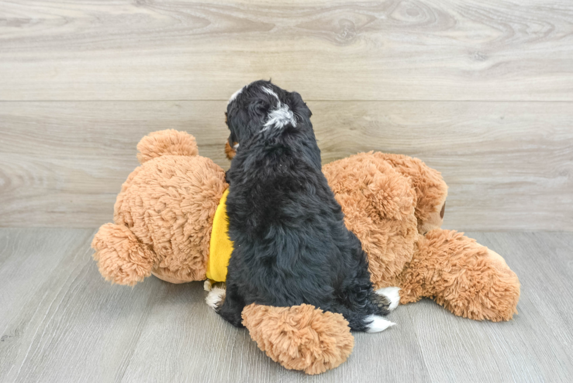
Query: Figure out the length of the brown teddy bear near x=372, y=211. Report lengths in inches. Just the number.
Result: 21.2
Query: Can the hand, opened 20 in, get around the brown teddy bear near x=372, y=211? Return a boolean.
Result: True
Query: What's the real length of the puppy sitting upright near x=289, y=218, longest dimension in inches? Just the number.
Result: 12.4
